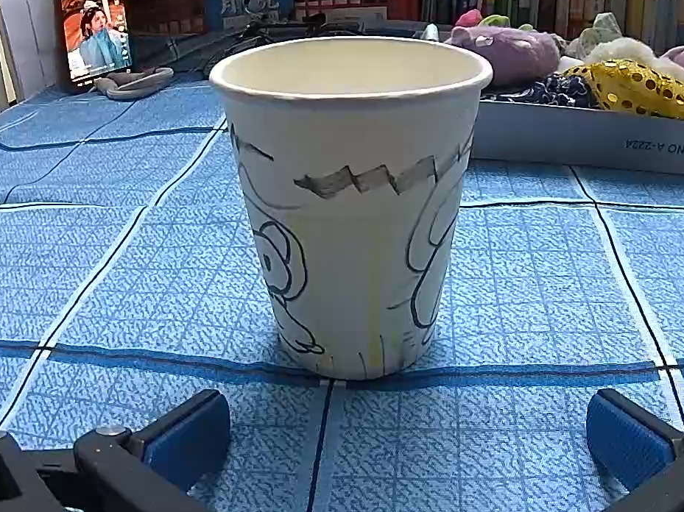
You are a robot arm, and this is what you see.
Please report the distance between the lens and the ink-drawn cup at (351, 207).
Answer: Its depth is about 12.9 centimeters.
What's the biggest dimension of the ink-drawn cup at (351, 207)?
Answer: 10.7 centimeters, roughly.
How broad is the ink-drawn cup at (351, 207)?
Answer: It measures about 5.8 centimeters.
